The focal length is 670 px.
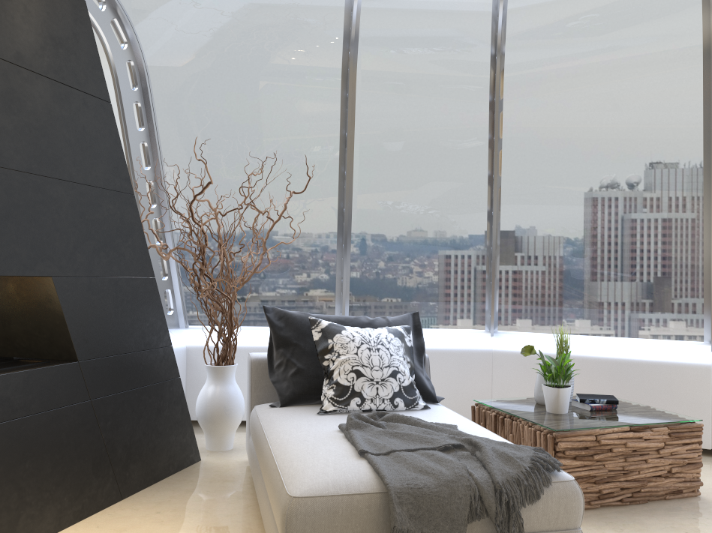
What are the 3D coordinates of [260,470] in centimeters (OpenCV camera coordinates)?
(-47, 100, 326)

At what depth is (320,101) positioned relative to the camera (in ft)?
17.1

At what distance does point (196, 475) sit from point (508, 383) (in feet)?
8.15

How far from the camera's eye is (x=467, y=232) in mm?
5532

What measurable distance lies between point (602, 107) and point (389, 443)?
330 centimetres

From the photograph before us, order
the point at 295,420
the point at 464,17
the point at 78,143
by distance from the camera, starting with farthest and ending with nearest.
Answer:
the point at 464,17 → the point at 295,420 → the point at 78,143

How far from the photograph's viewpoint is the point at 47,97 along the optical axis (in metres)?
2.94

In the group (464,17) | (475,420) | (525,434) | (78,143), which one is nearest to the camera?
(78,143)

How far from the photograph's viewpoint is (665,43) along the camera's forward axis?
4.55 meters

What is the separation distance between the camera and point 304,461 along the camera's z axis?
2.64 meters

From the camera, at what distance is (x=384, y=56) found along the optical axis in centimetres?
508

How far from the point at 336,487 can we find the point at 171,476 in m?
1.87

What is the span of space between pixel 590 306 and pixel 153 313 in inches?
134

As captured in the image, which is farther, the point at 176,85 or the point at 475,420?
the point at 176,85

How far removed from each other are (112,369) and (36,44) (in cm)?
156

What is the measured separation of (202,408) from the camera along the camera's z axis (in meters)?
4.41

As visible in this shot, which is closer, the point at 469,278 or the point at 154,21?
the point at 154,21

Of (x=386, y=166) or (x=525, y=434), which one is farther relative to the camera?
(x=386, y=166)

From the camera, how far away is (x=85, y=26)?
316cm

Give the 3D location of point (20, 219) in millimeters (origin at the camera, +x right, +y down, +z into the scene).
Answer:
(-1399, -197, 2801)

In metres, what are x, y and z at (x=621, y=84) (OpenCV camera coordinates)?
(1.92, -1.32, 4.77)

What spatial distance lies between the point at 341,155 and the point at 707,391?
3.15 metres

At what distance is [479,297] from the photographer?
5694mm
